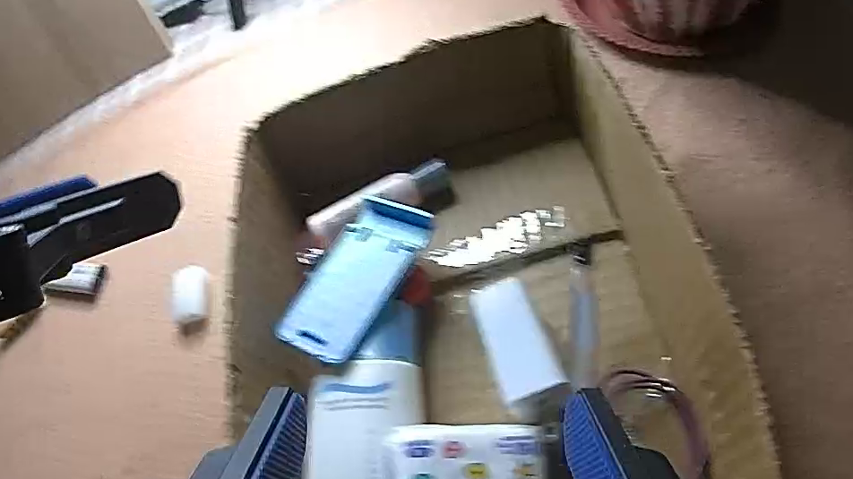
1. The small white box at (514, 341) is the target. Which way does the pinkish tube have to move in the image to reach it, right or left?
right
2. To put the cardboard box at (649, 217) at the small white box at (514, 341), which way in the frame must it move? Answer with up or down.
down
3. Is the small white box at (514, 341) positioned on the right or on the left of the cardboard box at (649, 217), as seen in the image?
left
